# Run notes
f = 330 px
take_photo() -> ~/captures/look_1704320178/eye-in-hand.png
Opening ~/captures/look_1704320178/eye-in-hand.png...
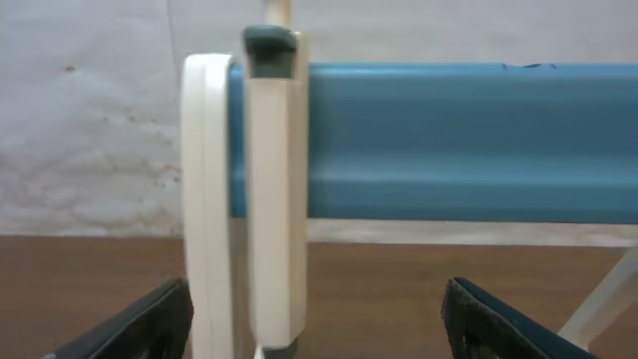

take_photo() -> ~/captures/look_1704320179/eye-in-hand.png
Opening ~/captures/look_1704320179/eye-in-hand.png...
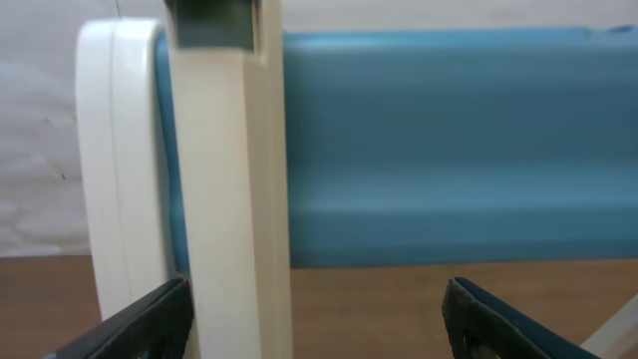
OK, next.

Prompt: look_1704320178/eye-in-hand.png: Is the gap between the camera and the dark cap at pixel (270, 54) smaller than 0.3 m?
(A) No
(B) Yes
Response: B

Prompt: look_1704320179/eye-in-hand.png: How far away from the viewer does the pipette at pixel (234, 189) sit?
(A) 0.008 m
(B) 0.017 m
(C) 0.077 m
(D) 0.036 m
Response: C

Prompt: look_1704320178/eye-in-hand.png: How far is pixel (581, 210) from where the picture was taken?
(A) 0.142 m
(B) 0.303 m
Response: A

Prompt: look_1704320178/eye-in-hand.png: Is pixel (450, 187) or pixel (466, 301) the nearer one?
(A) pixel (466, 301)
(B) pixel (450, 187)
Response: A

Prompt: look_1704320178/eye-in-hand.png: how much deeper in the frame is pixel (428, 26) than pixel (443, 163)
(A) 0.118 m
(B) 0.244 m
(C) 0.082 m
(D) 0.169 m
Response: B

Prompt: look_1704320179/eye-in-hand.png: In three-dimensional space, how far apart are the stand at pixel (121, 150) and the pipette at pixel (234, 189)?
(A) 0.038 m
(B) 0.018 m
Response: A

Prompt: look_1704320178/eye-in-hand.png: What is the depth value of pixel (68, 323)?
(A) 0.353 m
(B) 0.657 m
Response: A

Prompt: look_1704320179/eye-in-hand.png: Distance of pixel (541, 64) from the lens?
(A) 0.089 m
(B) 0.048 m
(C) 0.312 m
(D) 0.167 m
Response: A

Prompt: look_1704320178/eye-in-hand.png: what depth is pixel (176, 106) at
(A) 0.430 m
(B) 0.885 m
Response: A

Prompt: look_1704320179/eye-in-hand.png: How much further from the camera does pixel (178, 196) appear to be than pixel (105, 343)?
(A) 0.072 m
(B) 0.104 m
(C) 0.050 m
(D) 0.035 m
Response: D

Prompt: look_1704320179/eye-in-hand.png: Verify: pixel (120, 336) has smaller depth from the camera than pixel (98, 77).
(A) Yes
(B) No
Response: A

